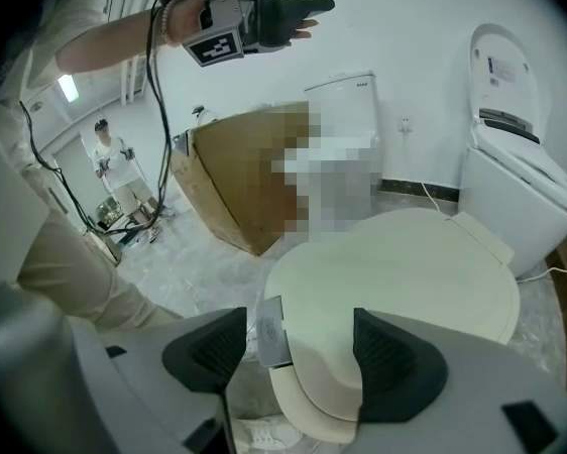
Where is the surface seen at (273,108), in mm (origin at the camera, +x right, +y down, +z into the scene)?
(-55, -565, 633)

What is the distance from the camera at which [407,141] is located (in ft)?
2.10

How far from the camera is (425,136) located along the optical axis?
1.835 feet

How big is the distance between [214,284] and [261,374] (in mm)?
523

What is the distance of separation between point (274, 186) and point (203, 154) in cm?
36.8

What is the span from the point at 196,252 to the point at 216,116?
129.9cm

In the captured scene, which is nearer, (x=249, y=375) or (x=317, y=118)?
(x=249, y=375)

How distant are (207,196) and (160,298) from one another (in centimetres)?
79.9

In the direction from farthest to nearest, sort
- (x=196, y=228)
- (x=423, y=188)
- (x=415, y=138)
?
(x=196, y=228) → (x=423, y=188) → (x=415, y=138)

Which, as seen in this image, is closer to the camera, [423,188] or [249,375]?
[249,375]

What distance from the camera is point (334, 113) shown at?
2.070 ft

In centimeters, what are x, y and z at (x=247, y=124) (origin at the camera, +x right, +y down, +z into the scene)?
(-15.5, -42.8, 57.4)

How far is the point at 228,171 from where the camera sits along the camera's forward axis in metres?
0.58

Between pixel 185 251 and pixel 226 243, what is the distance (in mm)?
462

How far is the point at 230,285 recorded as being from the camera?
73.7 cm

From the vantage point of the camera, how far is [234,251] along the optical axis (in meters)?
0.93

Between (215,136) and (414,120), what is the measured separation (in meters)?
0.96

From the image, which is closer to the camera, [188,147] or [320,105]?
[188,147]

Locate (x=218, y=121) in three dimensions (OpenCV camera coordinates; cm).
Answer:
(-24.6, -39.1, 49.1)

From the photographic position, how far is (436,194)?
67.3cm

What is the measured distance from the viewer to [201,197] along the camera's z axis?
0.71 m

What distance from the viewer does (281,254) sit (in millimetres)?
775

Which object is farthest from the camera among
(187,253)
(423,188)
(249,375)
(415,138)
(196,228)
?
(196,228)
